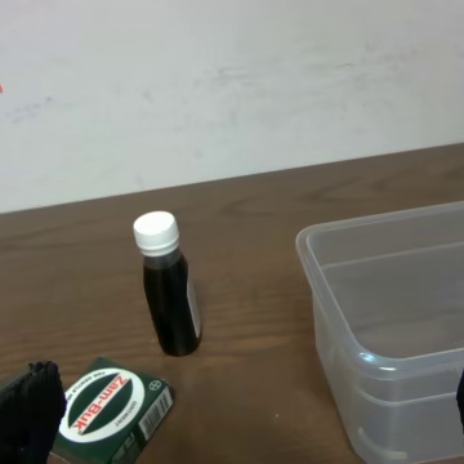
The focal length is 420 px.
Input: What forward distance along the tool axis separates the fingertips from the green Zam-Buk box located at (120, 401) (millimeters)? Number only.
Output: 130
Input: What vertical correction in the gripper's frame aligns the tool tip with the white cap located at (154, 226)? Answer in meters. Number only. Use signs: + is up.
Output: -0.054
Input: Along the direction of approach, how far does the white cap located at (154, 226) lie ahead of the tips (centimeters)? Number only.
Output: 19.9
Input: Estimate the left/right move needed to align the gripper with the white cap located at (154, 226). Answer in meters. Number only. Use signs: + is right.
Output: -0.068
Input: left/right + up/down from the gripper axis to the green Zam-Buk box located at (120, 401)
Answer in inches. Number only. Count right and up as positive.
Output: [-3.4, -6.0]
